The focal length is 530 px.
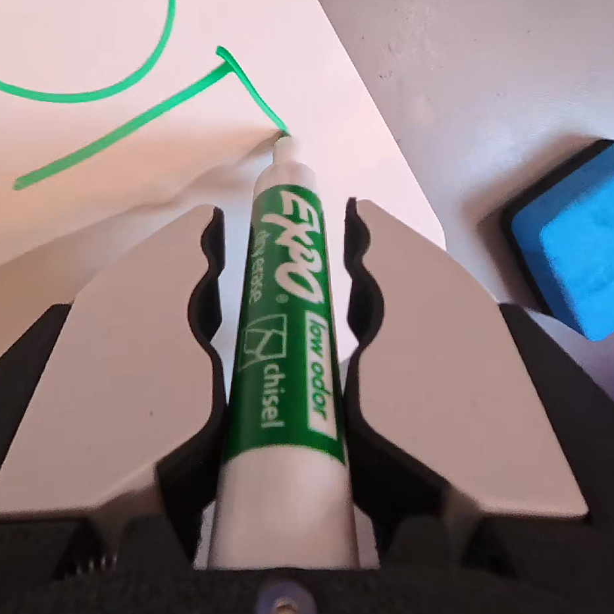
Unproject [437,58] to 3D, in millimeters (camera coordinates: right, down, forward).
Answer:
(39, -77, 154)

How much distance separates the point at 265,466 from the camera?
0.227ft

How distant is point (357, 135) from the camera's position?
156 millimetres

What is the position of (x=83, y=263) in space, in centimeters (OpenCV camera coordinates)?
(-6.5, -1.4, 14.9)

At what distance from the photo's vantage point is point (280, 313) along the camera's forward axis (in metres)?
0.087

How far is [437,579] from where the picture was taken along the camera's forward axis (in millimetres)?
57

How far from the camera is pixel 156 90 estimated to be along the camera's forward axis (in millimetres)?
136

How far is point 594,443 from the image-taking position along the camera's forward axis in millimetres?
74

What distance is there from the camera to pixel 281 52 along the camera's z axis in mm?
141

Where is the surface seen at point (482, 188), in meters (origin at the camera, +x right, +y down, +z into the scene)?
(0.057, -0.041, 0.174)

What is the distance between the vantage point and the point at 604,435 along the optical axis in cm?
7.5

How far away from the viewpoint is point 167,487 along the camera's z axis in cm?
7.1
